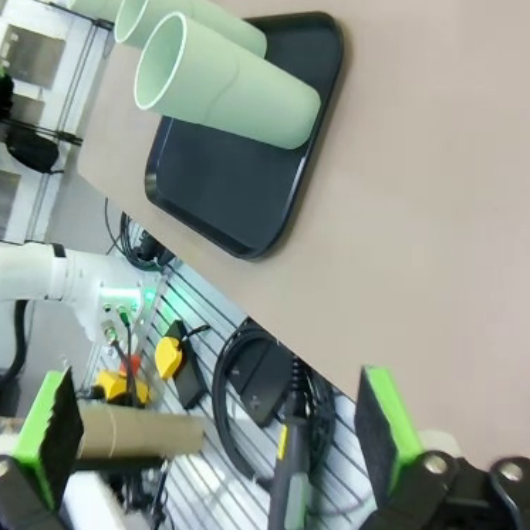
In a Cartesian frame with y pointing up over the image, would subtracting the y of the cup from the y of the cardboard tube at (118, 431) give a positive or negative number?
negative

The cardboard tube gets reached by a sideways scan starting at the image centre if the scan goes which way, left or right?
left

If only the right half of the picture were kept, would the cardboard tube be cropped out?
yes

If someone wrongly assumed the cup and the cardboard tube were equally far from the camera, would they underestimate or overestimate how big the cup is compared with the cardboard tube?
overestimate

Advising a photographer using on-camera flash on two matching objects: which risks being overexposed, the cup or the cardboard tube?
the cup

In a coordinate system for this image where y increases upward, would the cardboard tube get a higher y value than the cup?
no

